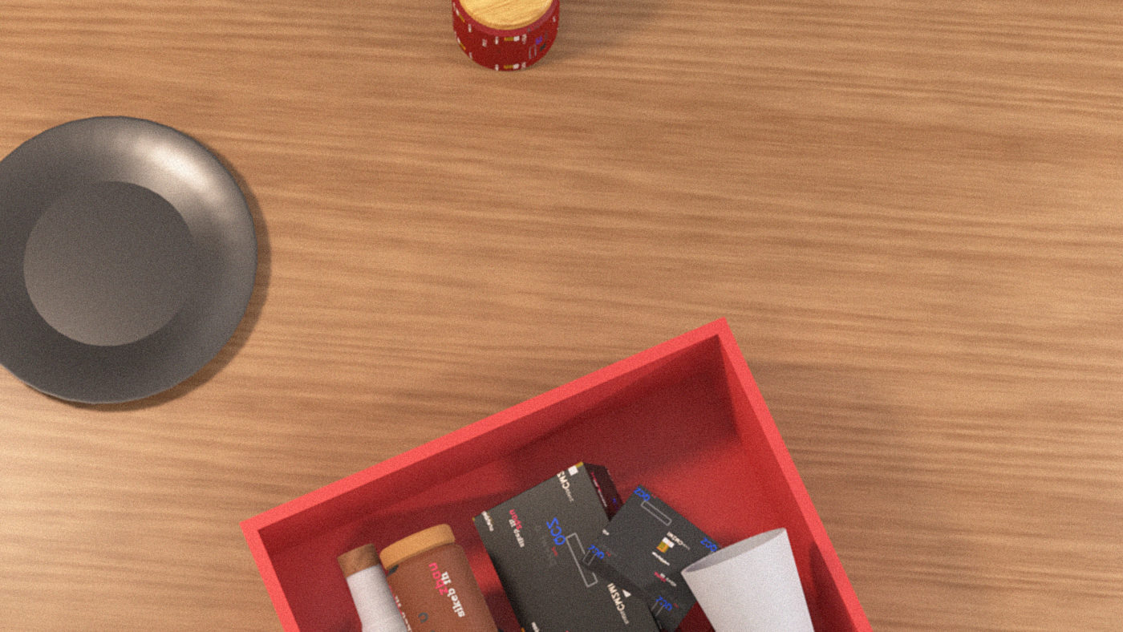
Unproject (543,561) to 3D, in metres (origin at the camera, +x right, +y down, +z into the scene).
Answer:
(-0.014, 0.187, 2.122)

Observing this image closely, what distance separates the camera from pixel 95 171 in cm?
226.8

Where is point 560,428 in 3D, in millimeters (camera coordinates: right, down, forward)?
(-1, 89, 2206)

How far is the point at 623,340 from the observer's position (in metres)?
2.25

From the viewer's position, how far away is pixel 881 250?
2.27m

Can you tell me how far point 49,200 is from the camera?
2.26 m

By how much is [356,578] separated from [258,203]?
342 mm

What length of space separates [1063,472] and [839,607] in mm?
247

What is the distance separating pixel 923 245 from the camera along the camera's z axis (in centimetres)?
227.3

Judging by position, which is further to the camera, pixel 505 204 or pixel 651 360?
pixel 505 204

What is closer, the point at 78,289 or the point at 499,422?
the point at 499,422

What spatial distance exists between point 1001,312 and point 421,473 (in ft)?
1.63

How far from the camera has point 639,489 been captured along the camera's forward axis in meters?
2.12

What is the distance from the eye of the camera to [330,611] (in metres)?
2.18

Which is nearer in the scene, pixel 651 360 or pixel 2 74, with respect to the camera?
pixel 651 360

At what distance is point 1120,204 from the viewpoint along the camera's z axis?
2286mm

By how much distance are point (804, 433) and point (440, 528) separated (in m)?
0.33
